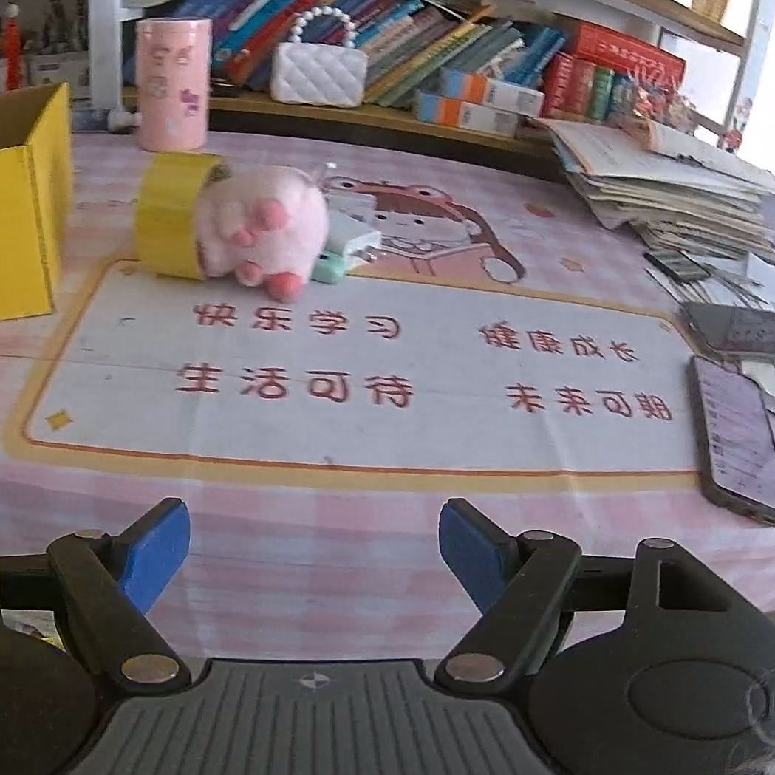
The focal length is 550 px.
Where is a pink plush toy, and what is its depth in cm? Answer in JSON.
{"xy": [258, 221], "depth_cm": 33.5}
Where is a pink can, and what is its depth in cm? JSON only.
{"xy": [173, 47], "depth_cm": 53.1}
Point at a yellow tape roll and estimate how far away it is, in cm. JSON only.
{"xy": [165, 231], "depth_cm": 34.6}
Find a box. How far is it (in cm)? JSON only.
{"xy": [472, 88], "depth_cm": 68.0}
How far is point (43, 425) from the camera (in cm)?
27.3
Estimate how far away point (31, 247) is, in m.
0.311
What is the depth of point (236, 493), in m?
0.258
